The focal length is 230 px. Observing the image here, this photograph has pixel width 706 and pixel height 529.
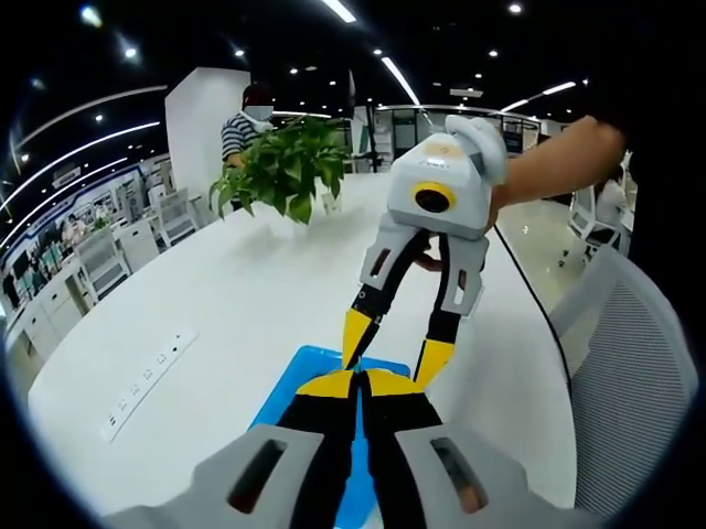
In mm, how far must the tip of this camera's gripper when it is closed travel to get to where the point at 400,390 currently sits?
34

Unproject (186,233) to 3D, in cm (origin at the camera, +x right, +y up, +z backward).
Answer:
(-189.4, 36.0, -206.5)

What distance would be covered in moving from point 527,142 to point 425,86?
2.857m

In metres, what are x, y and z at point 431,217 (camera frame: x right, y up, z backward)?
(0.053, 0.034, -0.158)

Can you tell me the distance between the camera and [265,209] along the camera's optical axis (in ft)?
3.270

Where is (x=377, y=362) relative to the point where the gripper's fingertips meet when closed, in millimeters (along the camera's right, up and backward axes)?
(17, -39, -104)

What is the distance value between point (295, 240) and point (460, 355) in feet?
1.698

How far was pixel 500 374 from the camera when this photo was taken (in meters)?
0.228

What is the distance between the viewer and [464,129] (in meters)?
0.126

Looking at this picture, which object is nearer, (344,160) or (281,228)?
(344,160)

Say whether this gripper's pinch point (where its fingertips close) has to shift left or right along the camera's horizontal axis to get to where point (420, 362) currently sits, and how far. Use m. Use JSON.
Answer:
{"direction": "right", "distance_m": 0.041}

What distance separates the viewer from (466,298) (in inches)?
6.13

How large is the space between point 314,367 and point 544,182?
327mm

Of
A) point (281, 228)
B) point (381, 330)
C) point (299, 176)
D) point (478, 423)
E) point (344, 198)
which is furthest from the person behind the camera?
point (344, 198)

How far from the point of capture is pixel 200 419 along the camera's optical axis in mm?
193

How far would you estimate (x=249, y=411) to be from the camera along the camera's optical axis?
0.215 meters

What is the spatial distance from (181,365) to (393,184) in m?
0.388

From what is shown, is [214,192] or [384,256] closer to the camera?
[384,256]

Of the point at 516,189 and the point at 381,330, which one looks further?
the point at 381,330

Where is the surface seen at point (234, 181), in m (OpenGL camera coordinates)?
(-0.302, 0.207, -0.488)

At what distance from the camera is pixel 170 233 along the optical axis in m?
1.869

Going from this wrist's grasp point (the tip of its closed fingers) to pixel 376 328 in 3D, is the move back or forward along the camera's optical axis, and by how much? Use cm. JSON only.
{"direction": "forward", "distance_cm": 6.2}

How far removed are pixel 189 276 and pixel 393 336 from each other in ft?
1.812

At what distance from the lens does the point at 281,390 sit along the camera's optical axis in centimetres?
20.0

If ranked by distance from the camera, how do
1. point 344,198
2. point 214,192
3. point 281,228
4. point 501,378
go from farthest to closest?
point 344,198 > point 281,228 > point 214,192 > point 501,378

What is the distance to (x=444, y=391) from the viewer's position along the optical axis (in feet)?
0.744

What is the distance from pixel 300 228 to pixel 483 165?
2.140 ft
